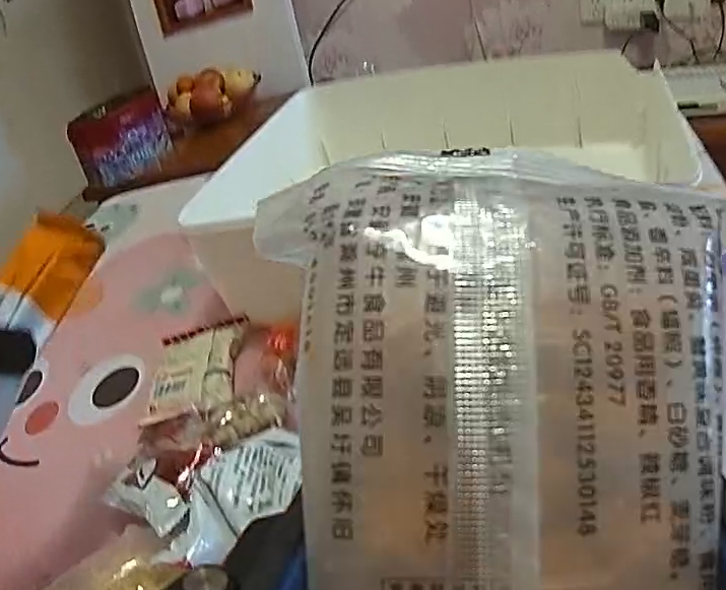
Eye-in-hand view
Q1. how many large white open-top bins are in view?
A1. There is one large white open-top bin.

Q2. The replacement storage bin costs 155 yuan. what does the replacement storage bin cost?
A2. The replacement storage bin costs 155 yuan.

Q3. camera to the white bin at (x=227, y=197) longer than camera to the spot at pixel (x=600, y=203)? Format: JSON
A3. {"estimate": true}

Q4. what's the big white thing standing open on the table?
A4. an empty plastic bin

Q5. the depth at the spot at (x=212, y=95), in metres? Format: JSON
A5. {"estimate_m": 1.427}

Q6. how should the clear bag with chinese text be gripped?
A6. gently, so the contents don't get crushed

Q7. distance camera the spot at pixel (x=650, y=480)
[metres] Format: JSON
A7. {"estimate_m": 0.080}

